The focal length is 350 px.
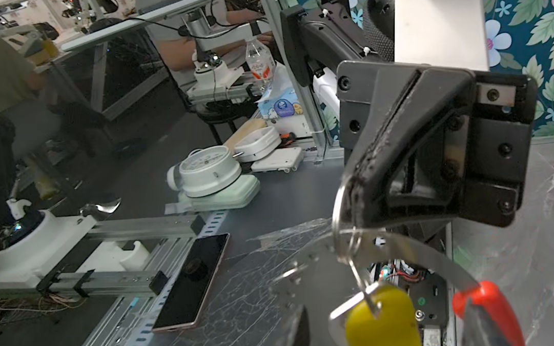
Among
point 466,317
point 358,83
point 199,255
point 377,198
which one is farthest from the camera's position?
point 199,255

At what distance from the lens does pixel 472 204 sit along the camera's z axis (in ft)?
0.507

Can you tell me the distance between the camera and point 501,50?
557mm

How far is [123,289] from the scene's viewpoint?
2.448ft

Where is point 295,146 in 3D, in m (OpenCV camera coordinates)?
(0.052, -0.062, 0.889)

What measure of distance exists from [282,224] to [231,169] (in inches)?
6.56

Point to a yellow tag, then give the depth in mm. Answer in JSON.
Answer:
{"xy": [383, 340], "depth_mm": 102}

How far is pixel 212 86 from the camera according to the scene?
130.2 cm

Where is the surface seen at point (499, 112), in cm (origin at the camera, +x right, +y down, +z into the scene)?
(10.8, -2.7, 14.7)

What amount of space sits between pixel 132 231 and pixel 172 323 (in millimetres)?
279

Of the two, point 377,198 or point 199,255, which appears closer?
point 377,198

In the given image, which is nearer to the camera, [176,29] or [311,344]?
[311,344]

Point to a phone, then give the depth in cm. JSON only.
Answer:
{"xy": [192, 281], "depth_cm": 68.4}

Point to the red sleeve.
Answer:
(489,300)

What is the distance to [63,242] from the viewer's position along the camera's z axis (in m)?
0.882

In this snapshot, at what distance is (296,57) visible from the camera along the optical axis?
45.9 centimetres

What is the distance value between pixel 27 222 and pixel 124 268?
210mm

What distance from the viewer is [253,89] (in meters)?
1.242

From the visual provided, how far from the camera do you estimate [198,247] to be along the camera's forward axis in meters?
0.740

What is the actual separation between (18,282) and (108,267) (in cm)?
15.0
